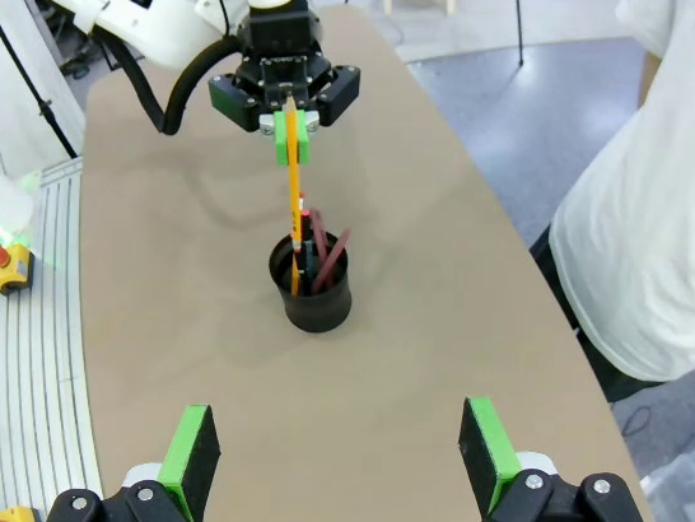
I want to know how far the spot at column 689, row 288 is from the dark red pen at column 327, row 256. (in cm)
roughly 43.5 cm
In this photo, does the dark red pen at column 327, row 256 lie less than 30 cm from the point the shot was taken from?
no
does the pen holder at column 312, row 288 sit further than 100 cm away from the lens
no
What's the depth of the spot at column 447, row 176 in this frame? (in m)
roughly 0.652 m
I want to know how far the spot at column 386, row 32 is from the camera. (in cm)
roughly 243.0 cm
